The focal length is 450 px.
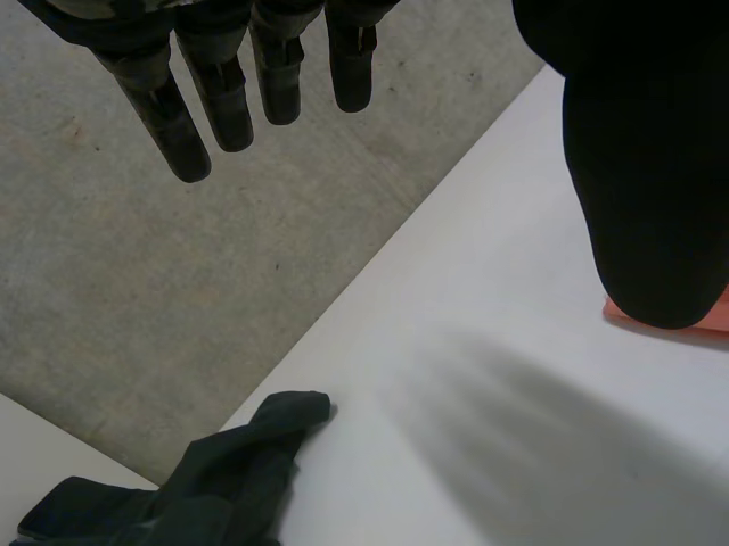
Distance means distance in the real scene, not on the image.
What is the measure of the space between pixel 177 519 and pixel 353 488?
122 mm

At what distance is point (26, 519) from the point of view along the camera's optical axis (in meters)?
0.419

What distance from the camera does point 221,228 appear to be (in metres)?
0.629

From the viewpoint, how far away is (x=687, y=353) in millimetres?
216

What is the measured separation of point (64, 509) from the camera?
440 millimetres

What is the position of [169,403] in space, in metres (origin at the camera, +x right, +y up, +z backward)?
(-0.287, -0.185, -0.650)

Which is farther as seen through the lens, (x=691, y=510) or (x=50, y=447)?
(x=50, y=447)

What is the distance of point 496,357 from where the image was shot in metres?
0.316

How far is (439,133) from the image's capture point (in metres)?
0.693

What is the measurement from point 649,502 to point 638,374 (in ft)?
0.211

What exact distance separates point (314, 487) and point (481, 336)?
18.4 cm

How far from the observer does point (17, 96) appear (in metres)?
0.539

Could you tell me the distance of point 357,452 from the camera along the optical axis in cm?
36.0

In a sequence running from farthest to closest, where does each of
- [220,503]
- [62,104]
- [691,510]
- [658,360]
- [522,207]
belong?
[62,104] > [522,207] > [220,503] > [658,360] > [691,510]

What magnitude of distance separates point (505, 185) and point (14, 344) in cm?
65.3

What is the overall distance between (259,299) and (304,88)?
310mm

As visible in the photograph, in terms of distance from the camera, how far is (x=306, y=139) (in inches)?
25.23

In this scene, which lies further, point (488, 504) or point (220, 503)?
point (220, 503)

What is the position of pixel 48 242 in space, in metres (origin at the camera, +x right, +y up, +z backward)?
(-0.410, 0.044, -0.573)

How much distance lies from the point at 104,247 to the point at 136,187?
0.299 ft

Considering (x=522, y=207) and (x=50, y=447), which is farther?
(x=50, y=447)

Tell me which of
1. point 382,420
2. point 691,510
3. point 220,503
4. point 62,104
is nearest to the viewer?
point 691,510

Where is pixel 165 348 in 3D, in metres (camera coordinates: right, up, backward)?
(-0.285, -0.103, -0.636)
